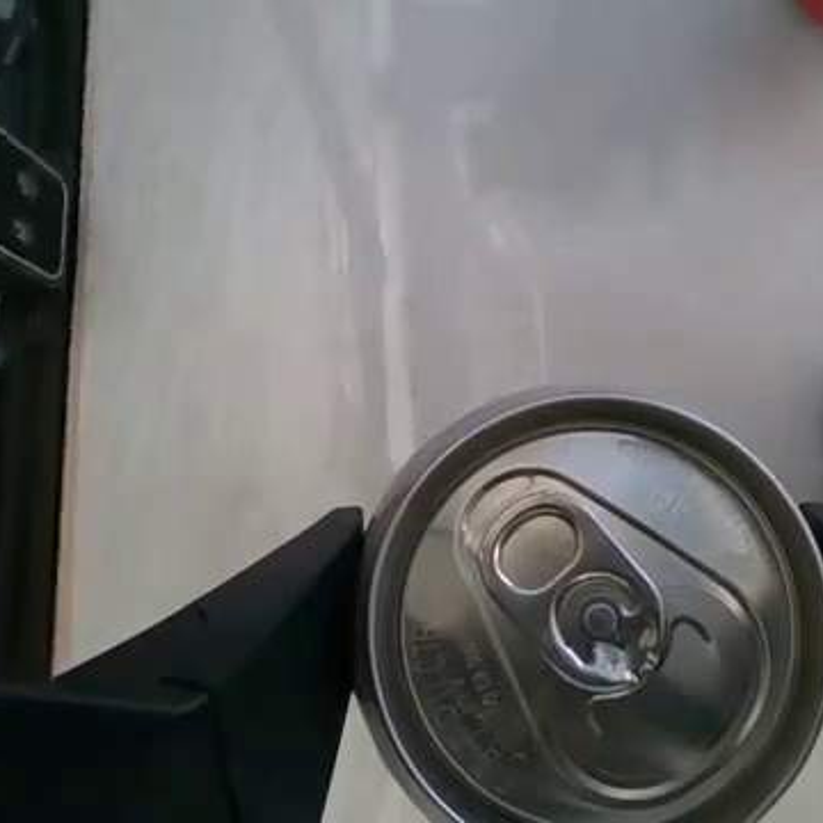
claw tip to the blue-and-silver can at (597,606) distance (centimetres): 2
